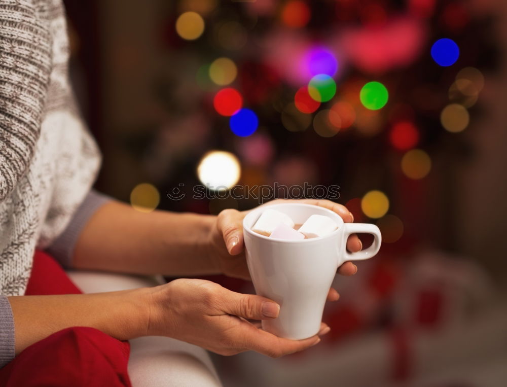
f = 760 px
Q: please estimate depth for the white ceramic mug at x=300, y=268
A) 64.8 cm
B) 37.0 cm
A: A
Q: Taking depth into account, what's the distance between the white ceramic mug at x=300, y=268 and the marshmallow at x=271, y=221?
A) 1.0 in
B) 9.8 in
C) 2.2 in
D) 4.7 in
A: C
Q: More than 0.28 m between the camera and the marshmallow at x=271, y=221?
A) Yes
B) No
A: A
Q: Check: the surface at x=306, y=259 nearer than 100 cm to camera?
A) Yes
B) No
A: A
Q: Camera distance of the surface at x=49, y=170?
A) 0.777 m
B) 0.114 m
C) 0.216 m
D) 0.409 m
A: A
